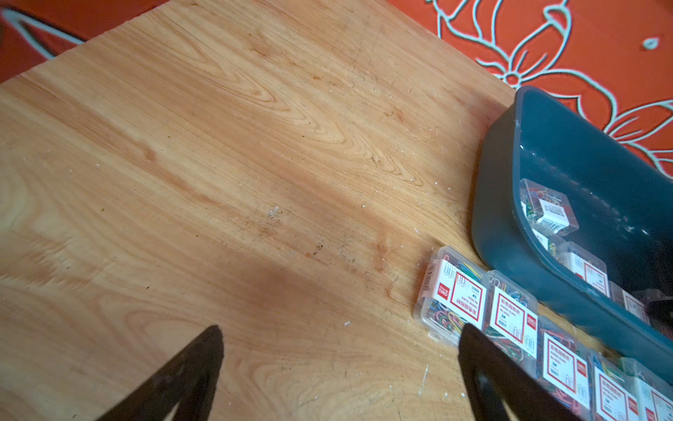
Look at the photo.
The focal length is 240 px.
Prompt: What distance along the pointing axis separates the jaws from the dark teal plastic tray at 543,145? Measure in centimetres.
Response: Estimated 27.9 cm.

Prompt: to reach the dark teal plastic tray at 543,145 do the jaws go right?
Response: Yes

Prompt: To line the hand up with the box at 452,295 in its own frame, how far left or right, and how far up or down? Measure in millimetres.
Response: Shift 93 mm to the right and 64 mm down.

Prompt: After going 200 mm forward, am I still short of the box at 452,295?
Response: No

